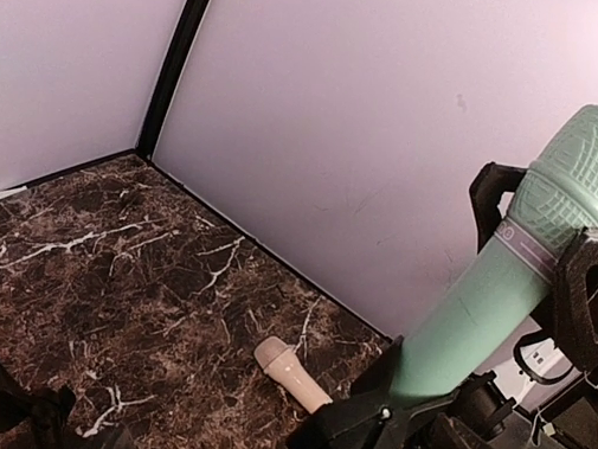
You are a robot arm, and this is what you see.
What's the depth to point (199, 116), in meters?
I'd say 0.783 meters.

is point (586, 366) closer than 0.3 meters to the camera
yes

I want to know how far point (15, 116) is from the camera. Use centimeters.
It's about 49.1 centimeters away.

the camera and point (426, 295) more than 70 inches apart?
no

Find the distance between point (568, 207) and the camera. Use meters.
0.126 meters or so.

